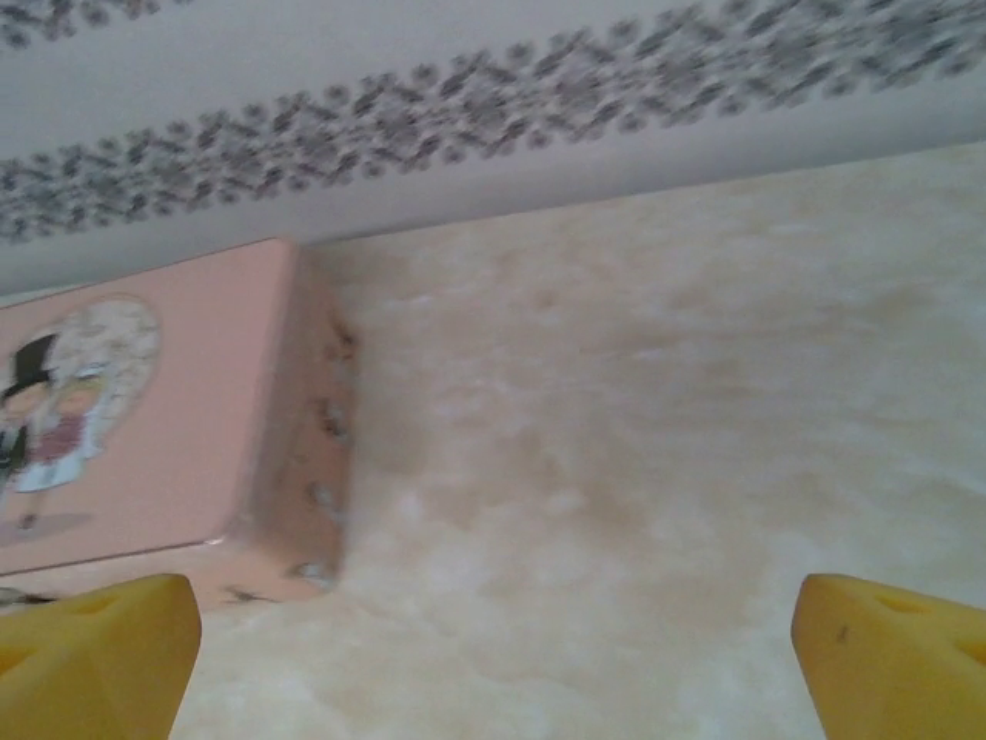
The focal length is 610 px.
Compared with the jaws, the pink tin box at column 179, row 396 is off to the left.
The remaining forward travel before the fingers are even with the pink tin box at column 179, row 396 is 7in.
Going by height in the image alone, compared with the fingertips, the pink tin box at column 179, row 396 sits higher.
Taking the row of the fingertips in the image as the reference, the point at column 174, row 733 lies below it.
